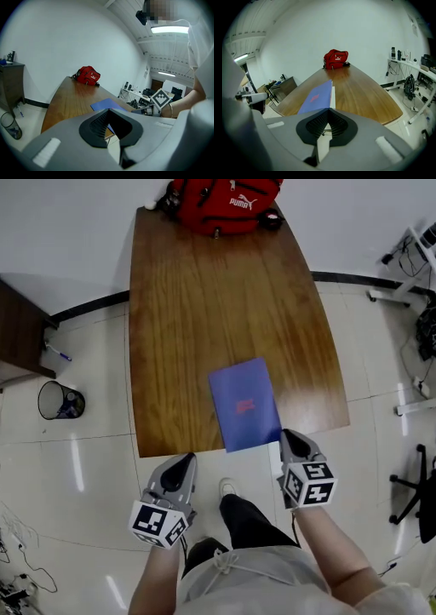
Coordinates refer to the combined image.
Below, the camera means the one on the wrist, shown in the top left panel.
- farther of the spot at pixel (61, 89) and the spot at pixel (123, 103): The spot at pixel (123, 103).
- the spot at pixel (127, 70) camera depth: 1.62 metres.
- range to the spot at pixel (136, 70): 1.99 metres.
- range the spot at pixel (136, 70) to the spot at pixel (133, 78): 0.37 metres.
